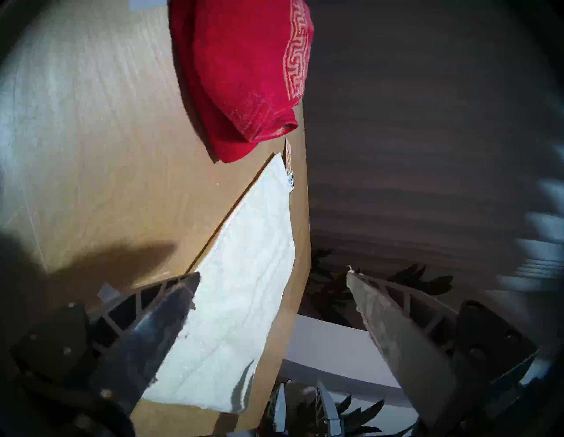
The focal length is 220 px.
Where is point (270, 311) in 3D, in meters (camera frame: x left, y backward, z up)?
(0.015, -0.422, -0.189)

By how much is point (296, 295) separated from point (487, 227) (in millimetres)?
1184

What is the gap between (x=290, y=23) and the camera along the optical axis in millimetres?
195

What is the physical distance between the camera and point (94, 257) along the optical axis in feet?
0.382

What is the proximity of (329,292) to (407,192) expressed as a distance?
76.9 centimetres

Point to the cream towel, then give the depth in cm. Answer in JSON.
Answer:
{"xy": [243, 275], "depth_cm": 28.6}

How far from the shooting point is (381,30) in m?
0.679

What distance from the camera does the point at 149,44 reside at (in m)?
0.123

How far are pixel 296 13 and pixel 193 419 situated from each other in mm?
501

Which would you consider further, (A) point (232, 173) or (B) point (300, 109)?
(B) point (300, 109)

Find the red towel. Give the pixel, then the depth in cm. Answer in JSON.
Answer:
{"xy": [243, 76], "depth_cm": 17.8}

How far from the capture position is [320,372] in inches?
31.85

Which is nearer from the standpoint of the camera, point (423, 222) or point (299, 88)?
point (299, 88)

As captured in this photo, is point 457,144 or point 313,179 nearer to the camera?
point 457,144

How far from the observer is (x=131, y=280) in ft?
0.471

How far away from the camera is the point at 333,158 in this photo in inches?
43.37

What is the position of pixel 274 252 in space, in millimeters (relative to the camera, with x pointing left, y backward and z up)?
(7, -395, -66)

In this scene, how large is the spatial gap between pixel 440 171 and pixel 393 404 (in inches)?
48.28

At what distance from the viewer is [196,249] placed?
20.9 cm
